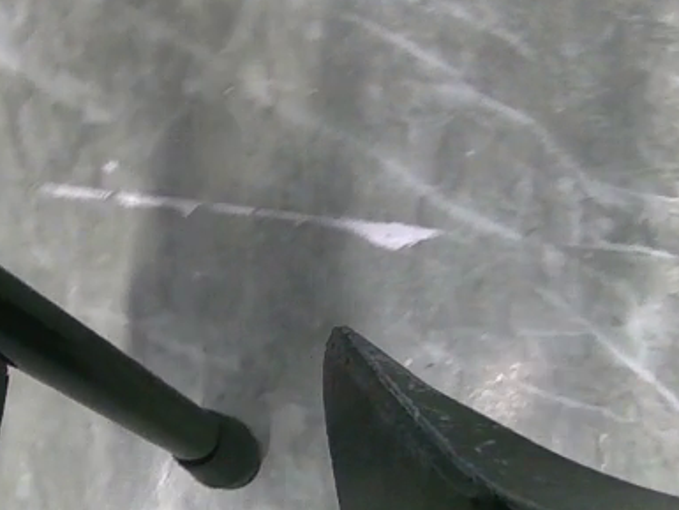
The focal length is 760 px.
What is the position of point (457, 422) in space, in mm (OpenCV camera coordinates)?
(14, 21, 101)

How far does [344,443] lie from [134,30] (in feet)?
0.443

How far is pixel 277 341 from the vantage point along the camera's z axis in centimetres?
20.9

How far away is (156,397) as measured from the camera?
153mm

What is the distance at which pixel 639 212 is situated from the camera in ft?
0.694

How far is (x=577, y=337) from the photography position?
0.691 ft

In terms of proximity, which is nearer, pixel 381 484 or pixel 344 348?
pixel 381 484

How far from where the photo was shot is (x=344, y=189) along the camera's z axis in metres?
0.210

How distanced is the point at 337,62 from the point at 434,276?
0.063 metres

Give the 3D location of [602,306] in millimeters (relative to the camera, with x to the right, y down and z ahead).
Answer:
(66, 13, 211)

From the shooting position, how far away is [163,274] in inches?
8.19

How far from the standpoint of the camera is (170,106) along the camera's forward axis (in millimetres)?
209

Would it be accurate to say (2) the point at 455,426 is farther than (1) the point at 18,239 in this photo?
No

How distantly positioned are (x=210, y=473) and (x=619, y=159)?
0.134 meters

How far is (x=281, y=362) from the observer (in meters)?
0.209

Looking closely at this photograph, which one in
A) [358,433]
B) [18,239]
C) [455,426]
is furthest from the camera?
[18,239]

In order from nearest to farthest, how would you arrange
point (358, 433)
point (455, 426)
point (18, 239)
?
1. point (455, 426)
2. point (358, 433)
3. point (18, 239)

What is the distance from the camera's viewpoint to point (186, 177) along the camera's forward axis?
20.9 centimetres

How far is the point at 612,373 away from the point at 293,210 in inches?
3.62

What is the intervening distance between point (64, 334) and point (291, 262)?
92 mm

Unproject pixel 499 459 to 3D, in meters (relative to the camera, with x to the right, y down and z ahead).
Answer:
(0.017, 0.023, 0.089)

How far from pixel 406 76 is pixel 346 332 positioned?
0.092 metres

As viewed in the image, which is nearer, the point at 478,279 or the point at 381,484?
the point at 381,484
